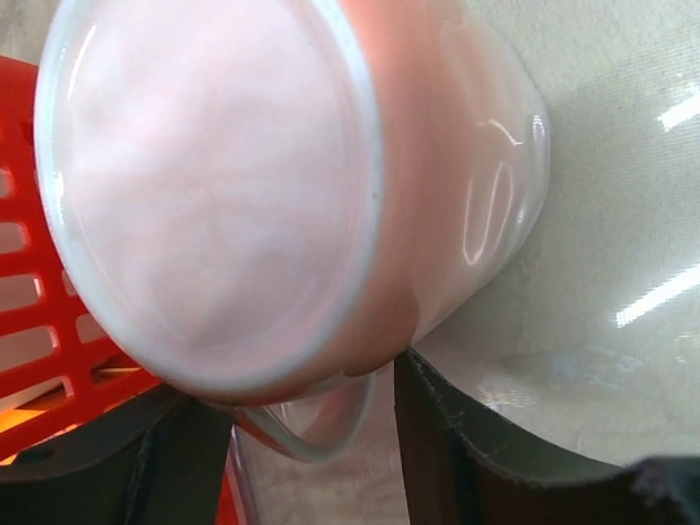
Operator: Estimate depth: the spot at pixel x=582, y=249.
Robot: 5.4 inches
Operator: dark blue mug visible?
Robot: no
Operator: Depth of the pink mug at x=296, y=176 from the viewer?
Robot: 3.2 inches
